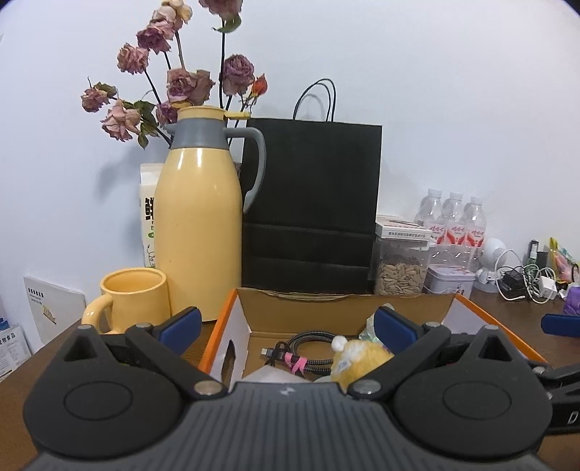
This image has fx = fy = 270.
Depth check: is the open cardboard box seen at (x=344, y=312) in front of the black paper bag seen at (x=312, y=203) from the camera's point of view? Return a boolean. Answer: true
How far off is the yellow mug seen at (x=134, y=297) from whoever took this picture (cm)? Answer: 28.2 centimetres
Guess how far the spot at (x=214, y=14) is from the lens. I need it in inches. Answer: 19.2 inches
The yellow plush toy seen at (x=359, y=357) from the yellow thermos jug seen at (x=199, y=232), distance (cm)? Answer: 25.9 centimetres
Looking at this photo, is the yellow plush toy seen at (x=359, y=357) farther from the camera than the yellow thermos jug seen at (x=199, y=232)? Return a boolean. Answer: false
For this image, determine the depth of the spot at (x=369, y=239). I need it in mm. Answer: 478 millimetres
